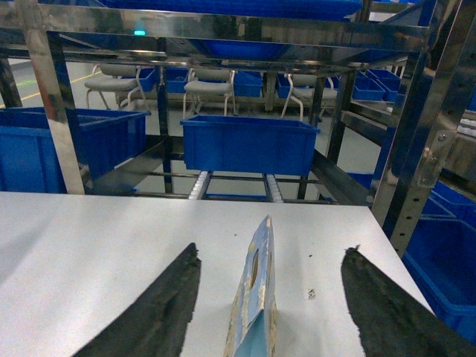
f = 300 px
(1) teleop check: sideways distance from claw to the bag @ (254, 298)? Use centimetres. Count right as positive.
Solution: -0.2
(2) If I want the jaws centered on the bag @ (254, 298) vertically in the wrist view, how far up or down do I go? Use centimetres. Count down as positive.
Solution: 12.9
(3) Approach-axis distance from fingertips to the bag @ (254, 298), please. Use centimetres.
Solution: 8.4
